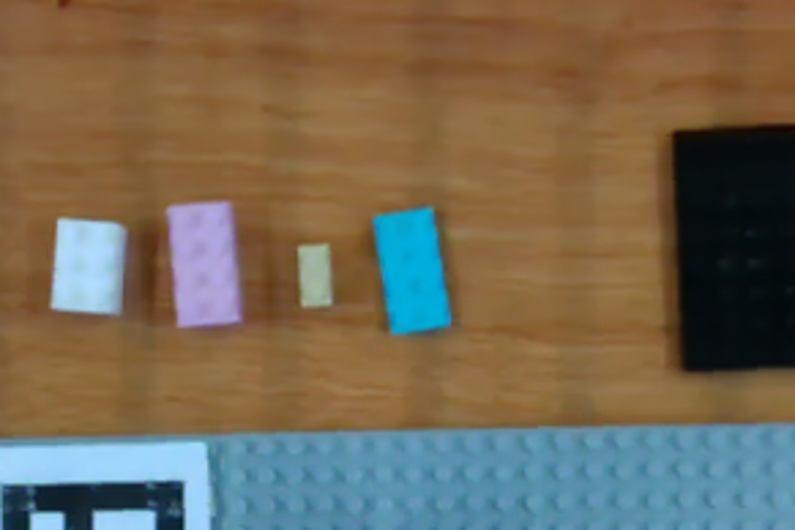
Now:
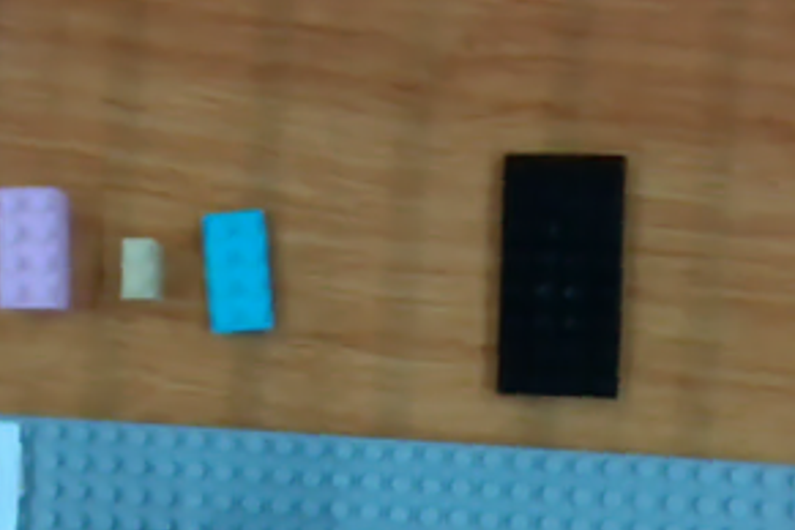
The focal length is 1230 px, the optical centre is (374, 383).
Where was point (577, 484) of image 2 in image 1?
[774, 456]
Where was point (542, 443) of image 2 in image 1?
[735, 419]
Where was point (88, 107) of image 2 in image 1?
[247, 118]
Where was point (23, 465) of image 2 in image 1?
[211, 484]
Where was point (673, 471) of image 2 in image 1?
out of view
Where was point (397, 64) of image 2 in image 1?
[557, 50]
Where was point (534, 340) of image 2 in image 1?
[717, 315]
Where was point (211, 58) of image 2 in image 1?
[368, 59]
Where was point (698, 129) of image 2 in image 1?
out of view
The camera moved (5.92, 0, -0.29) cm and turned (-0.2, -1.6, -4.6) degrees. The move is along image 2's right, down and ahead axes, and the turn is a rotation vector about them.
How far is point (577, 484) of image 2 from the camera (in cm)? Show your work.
In image 1: (774, 456)
Lens distortion: small
Corrected for the turn = (774, 456) rotated by (0.2, 1.6, 4.6) degrees = (805, 486)
Disparity in x = 805 − 577 = 228 px
Pixels from centre = 805 − 374 = 431 px
Depth = (focal length × move right − pixels from centre × move ahead) ÷ disparity = (1230 × 5.92 − 431 × (-0.29)) ÷ 228 = (7281.6 − (-124.99)) ÷ 228 = 7406.59 ÷ 228 = 32.5 cm
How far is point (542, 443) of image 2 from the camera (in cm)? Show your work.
In image 1: (735, 419)
Lens distortion: small
Corrected for the turn = (735, 419) rotated by (0.2, 1.6, 4.6) degrees = (769, 445)
Disparity in x = 769 − 542 = 227 px
Pixels from centre = 769 − 374 = 395 px
Depth = (focal length × move right − pixels from centre × move ahead) ÷ disparity = (1230 × 5.92 − 395 × (-0.29)) ÷ 227 = (7281.6 − (-114.55)) ÷ 227 = 7396.15 ÷ 227 = 32.6 cm
